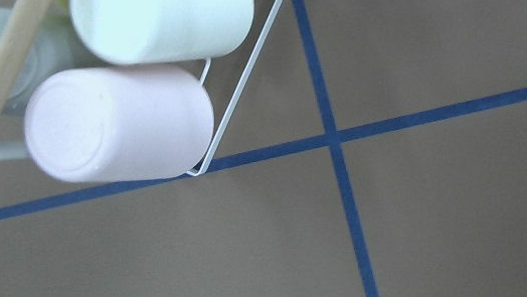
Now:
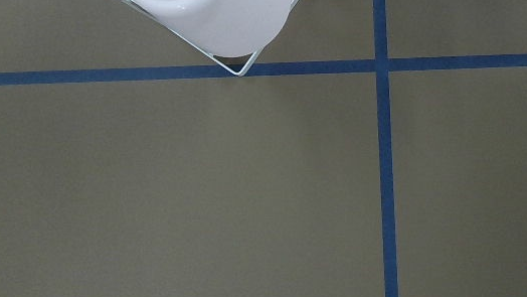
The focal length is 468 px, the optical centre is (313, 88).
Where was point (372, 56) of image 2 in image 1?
[322, 132]
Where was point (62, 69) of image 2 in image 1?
[45, 199]
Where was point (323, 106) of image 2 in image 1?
[284, 189]
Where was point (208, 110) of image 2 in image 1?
[179, 213]
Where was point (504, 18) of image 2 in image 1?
[441, 69]
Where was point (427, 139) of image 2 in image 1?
[390, 203]
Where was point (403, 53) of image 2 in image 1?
[351, 123]
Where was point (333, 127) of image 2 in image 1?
[297, 208]
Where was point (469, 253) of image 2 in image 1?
out of view
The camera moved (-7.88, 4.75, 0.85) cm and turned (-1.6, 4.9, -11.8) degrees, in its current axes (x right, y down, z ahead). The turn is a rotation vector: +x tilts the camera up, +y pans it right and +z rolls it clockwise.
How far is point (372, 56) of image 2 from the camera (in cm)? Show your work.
Match in image 1: (322, 132)
Lens distortion: small
Corrected for the turn = (322, 132) rotated by (1.6, -4.9, 11.8) degrees = (274, 116)
Disparity in x = 274 - 372 = -98 px
Pixels from centre = 274 - 313 = -39 px
Depth = (focal length · move right - pixels from centre · move ahead) / disparity = (468 · (-7.88) - (-39) · 0.85) / (-98) = (-3687.84 - (-33.15)) / (-98) = -3654.69 / (-98) = 37.3 cm
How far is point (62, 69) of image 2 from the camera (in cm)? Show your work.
Match in image 1: (45, 199)
Lens distortion: small
Corrected for the turn = (45, 199) rotated by (1.6, -4.9, 11.8) degrees = (-26, 127)
Disparity in x = -26 - 62 = -88 px
Pixels from centre = -26 - 313 = -339 px
Depth = (focal length · move right - pixels from centre · move ahead) / disparity = (468 · (-7.88) - (-339) · 0.85) / (-88) = (-3687.84 - (-288.15)) / (-88) = -3399.69 / (-88) = 38.6 cm
